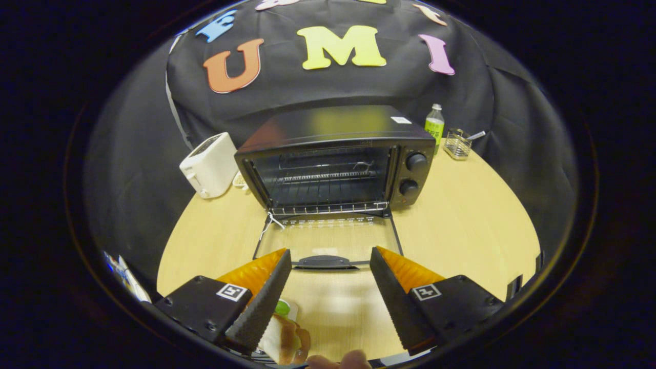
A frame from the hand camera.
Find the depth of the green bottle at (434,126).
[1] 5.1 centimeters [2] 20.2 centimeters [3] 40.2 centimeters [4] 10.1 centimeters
3
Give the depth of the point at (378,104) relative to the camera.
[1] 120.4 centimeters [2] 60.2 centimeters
2
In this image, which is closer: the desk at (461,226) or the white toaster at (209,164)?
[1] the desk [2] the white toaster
1
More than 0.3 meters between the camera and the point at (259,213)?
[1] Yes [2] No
1
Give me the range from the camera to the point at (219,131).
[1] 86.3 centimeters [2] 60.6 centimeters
2
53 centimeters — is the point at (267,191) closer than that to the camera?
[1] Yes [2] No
1
